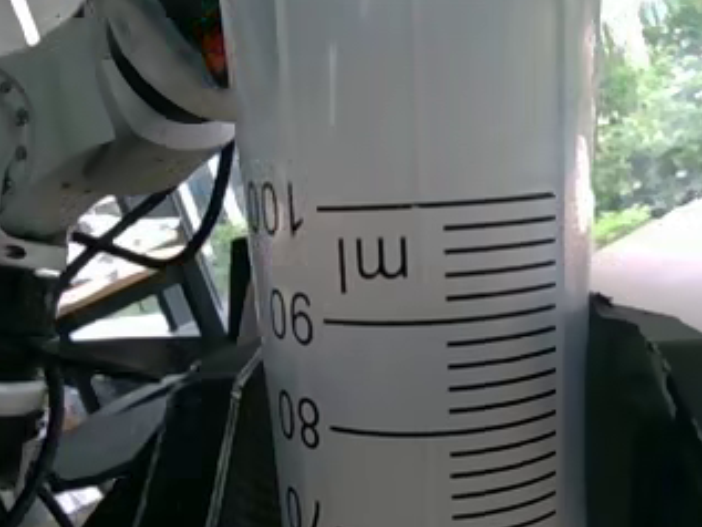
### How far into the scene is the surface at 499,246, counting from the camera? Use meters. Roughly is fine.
0.08 meters

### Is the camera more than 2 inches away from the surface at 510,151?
Yes

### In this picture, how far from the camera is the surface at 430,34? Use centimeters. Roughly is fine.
7 centimeters

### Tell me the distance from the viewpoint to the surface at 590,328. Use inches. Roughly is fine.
3 inches

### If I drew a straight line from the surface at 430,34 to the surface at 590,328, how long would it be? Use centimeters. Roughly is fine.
3 centimeters

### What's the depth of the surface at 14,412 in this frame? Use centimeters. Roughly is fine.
31 centimeters

